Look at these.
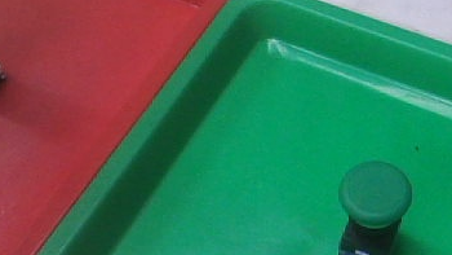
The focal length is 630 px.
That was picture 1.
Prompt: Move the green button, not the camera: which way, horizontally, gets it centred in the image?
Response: left

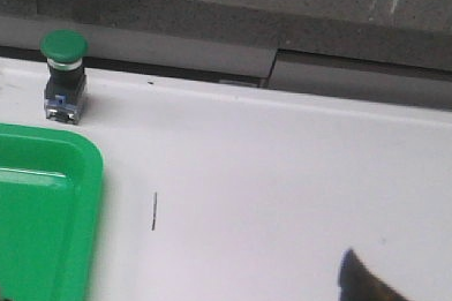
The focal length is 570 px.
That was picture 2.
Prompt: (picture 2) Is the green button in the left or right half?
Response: left

